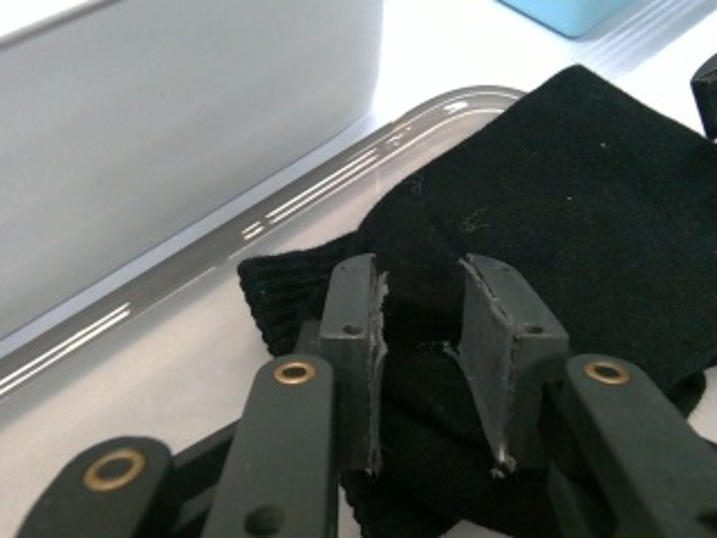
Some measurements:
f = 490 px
distance from camera to the cuff near (299,279)?
0.111 metres.
How far is the surface at (489,442) from where the picture was taken?
0.082 metres.
dist the cuff near (299,279) to the surface at (166,72)?
0.056 metres.
is the surface at (113,261) more distant from the lens than the surface at (290,288)
Yes.
How much distance lies between the surface at (489,442) and the surface at (415,113), point to point?
0.129 metres.
How far into the scene is the surface at (359,133), counting from the camera?
0.178 metres.
